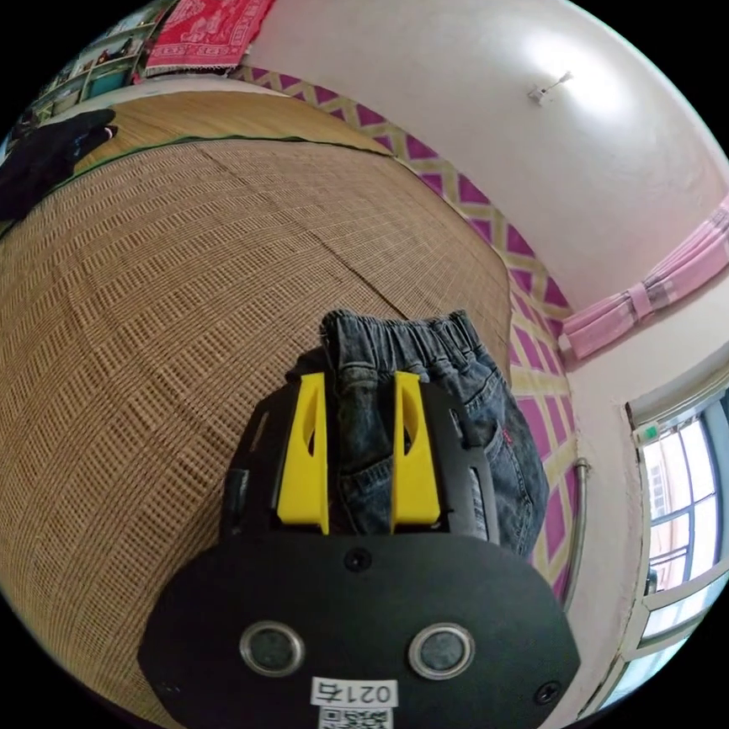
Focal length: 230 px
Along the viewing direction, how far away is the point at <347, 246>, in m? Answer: 0.426 meters.
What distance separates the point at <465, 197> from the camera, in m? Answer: 1.206 meters.
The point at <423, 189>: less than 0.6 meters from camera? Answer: No.
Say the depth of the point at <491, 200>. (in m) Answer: 1.151 meters.
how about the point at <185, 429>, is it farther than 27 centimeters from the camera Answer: No.
